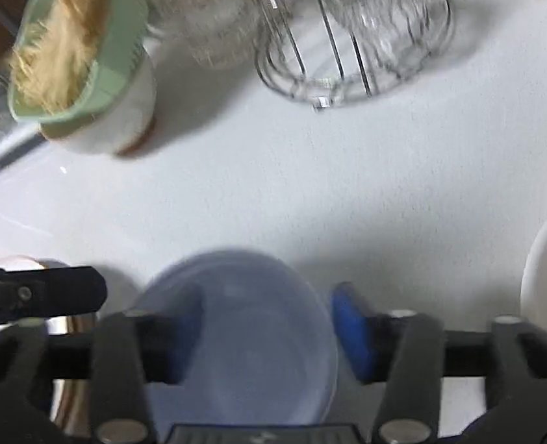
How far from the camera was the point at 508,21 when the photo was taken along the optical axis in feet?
1.004

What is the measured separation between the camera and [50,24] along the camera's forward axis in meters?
0.309

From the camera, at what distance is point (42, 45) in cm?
34.5

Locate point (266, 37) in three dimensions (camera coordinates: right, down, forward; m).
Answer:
(-0.006, -0.166, 0.411)

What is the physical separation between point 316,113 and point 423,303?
0.167 m

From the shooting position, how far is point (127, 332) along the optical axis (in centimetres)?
8.6

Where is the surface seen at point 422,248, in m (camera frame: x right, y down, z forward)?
(0.083, 0.016, 0.258)

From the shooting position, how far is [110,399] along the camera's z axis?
0.065 meters

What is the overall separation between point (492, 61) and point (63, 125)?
0.327 metres

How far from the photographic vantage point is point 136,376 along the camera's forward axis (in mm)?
71

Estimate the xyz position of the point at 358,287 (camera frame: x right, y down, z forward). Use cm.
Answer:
(4.8, 3.7, 26.4)

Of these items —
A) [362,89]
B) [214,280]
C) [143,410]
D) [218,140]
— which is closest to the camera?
[143,410]

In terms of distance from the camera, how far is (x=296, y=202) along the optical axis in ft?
1.023

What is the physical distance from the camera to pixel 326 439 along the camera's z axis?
5.8cm

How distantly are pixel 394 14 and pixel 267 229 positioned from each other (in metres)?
0.159

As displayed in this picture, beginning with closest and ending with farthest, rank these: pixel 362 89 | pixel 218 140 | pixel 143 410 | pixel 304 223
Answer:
1. pixel 143 410
2. pixel 304 223
3. pixel 362 89
4. pixel 218 140

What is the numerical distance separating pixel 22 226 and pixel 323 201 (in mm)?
316

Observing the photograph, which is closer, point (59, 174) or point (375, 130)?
point (375, 130)

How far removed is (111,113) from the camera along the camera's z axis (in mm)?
349

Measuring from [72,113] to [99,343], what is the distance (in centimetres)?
28.4

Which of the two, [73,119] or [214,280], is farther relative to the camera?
[73,119]

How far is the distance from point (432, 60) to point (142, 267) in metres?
0.259
